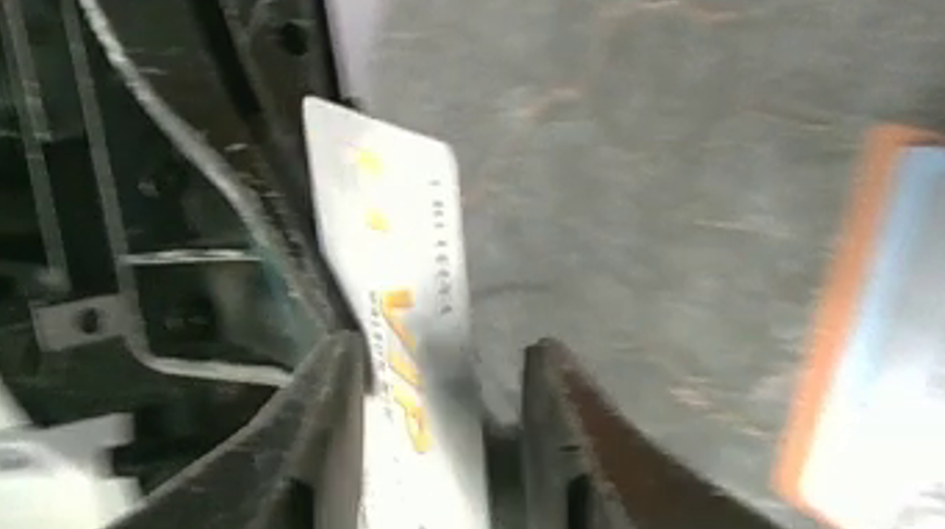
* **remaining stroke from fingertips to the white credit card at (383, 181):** 2.0 cm
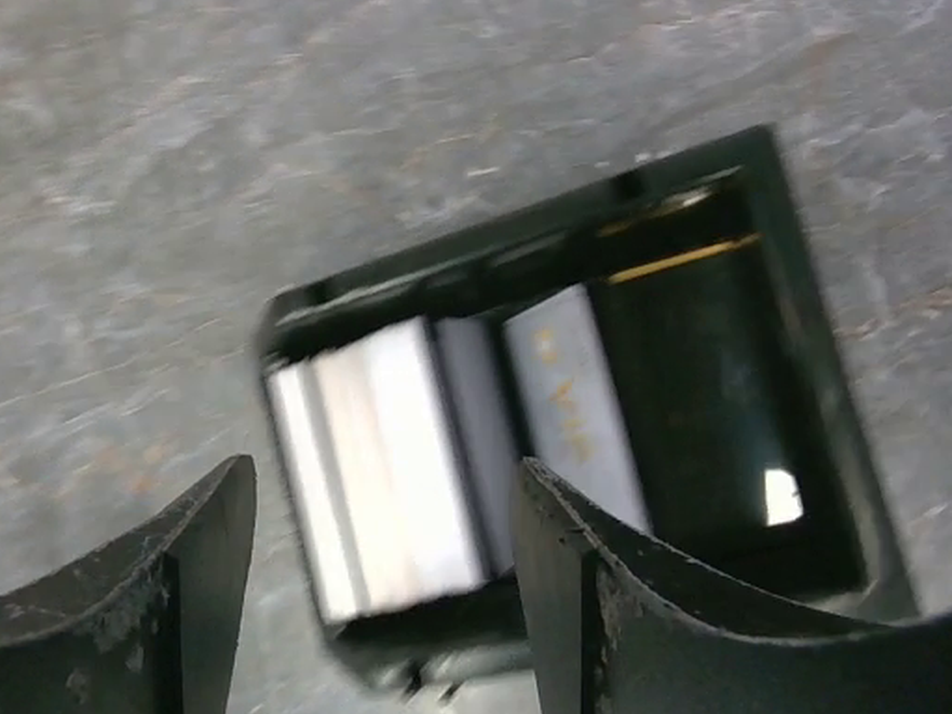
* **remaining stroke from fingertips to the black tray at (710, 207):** 7.6 cm
